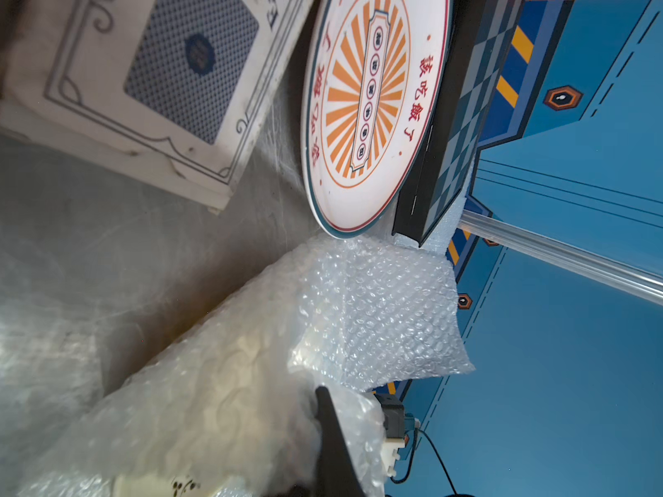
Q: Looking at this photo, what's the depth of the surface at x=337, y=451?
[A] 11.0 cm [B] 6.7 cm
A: [B] 6.7 cm
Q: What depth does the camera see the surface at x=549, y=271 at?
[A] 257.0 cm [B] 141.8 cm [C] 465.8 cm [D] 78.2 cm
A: [D] 78.2 cm
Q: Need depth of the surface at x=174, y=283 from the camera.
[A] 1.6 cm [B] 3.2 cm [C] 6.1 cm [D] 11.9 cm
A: [D] 11.9 cm
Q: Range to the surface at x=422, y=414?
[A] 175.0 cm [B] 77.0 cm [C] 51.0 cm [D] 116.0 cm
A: [B] 77.0 cm
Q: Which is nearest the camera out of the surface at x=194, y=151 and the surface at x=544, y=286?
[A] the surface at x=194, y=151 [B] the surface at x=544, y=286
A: [A] the surface at x=194, y=151
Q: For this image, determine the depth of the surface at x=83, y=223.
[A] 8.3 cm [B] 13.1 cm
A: [A] 8.3 cm
